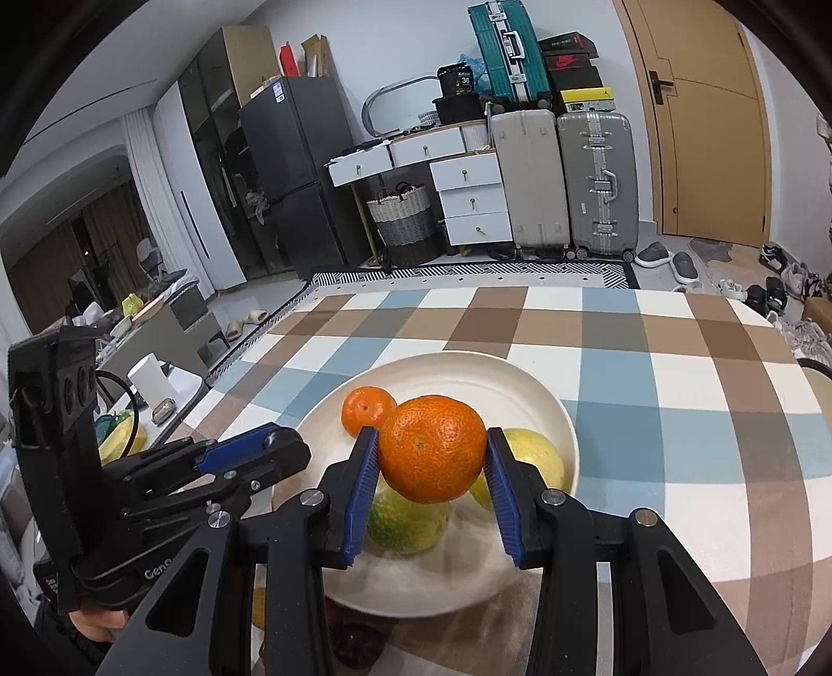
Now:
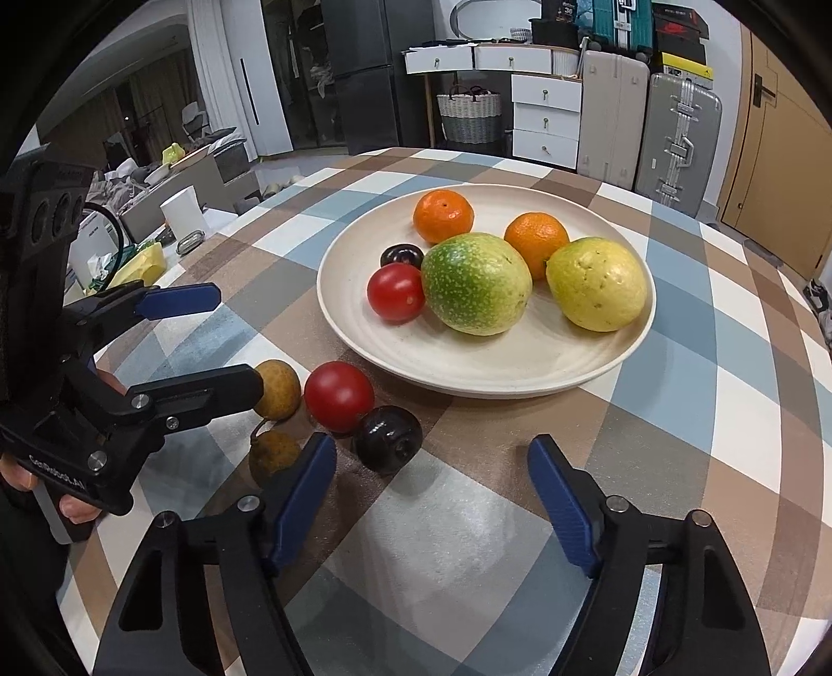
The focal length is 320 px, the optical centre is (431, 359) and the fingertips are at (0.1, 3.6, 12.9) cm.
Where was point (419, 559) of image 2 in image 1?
out of view
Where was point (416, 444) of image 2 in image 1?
[380, 648]
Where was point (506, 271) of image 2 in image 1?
[416, 513]
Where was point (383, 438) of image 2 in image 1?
[350, 651]
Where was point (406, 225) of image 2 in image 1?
[340, 424]
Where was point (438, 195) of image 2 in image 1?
[358, 397]
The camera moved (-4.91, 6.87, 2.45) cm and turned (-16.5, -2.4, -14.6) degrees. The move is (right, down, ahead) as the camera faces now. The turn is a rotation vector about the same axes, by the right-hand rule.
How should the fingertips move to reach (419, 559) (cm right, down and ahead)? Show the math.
In image 1: out of view, so can't triangulate
Depth by eye ≈ 11.2 cm
Right of the camera ≈ -0.5 cm
Down from the camera ≈ 8.1 cm
Offset = (right, down, depth) − fingertips = (-0.5, 8.1, 11.2) − (0.1, 3.6, 12.9) = (-0.6, 4.5, -1.7) cm
If I closed now, would that point be between the fingertips? no
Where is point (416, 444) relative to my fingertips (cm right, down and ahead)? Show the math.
In image 1: (380, 648)
Lens distortion: too large to triangulate
Depth by eye ≈ 13.1 cm
Right of the camera = (x − centre x) × depth / focal length = (416 − 431) × 13.1 / 320 = -0.6 cm
Down from the camera = (y − centre y) × depth / focal length = (444 − 359) × 13.1 / 320 = 3.5 cm
Offset = (right, down, depth) − fingertips = (-0.6, 3.5, 13.1) − (0.1, 3.6, 12.9) = (-0.7, -0.1, 0.2) cm
If I closed now, would that point be between the fingertips? yes
